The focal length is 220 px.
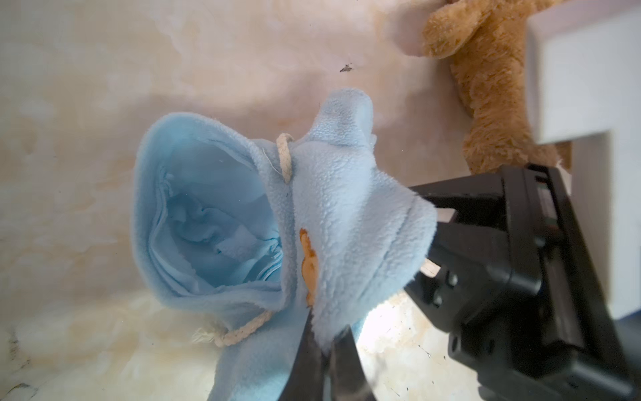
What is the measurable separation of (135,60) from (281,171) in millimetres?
148

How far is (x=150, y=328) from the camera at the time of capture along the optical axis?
0.479 ft

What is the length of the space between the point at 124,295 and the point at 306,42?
23.2cm

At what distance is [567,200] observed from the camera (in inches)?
4.19

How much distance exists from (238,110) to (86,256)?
0.439ft

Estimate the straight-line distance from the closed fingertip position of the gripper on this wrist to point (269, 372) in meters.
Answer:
0.033

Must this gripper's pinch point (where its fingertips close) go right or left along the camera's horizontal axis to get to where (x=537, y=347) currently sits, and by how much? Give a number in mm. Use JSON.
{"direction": "right", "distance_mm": 78}

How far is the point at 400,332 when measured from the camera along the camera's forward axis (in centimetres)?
20.2

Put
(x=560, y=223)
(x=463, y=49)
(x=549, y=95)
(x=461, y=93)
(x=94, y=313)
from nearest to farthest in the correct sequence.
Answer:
(x=549, y=95)
(x=560, y=223)
(x=94, y=313)
(x=463, y=49)
(x=461, y=93)

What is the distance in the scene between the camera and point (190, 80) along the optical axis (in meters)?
0.172

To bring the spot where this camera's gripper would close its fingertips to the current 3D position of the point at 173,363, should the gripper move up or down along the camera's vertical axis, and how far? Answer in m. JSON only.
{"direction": "down", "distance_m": 0.055}

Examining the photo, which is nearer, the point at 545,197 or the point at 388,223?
the point at 388,223

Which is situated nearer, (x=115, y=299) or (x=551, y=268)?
(x=551, y=268)

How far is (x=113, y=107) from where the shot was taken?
154 mm

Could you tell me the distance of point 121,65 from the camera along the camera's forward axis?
15.9 cm

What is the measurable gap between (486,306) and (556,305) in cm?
2.3

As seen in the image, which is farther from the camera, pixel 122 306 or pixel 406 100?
pixel 406 100

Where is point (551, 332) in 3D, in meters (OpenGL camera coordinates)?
(0.076, -0.044, -0.075)

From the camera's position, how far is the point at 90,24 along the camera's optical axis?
15.6 cm

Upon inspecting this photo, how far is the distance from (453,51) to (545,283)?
0.669 feet

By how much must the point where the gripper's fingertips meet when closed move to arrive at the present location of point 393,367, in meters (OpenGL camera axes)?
(0.062, -0.094, -0.102)

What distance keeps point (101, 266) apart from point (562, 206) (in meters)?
0.258

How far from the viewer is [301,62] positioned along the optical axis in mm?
203

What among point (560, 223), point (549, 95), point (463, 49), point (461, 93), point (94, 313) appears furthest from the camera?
point (461, 93)

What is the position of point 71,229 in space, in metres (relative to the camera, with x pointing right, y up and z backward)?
(-0.158, -0.023, -0.139)

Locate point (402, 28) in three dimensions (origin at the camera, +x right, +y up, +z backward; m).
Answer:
(0.087, 0.168, -0.247)

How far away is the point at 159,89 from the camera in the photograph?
16.4 cm
